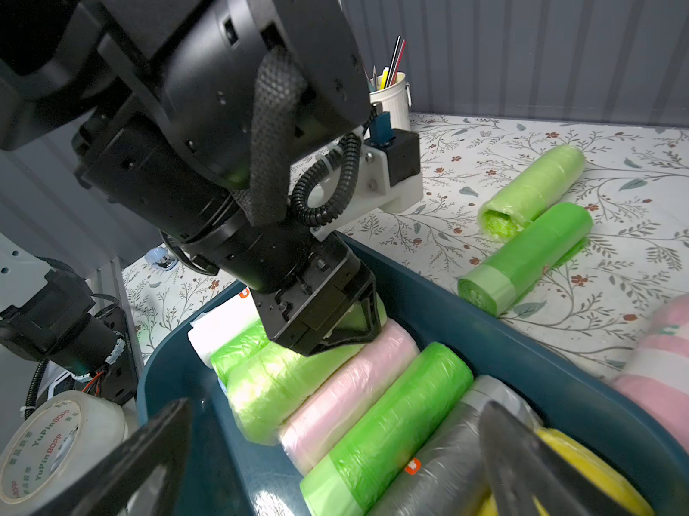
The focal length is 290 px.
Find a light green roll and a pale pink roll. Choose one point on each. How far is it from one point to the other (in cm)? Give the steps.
Light green roll: at (549, 176), depth: about 33.3 cm
Pale pink roll: at (331, 411), depth: about 21.9 cm
Offset across the image: about 31.6 cm
Depth offset = 33.3 - 21.9 = 11.4 cm
Straight-line distance = sqrt(offset across the image^2 + depth offset^2) = sqrt(31.6^2 + 11.4^2) = 33.6 cm
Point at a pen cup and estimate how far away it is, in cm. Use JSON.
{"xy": [394, 97], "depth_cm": 52.7}
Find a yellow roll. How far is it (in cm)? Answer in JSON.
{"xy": [589, 465], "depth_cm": 16.0}
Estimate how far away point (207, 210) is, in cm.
13.3
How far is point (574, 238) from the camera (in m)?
0.289
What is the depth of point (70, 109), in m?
0.113
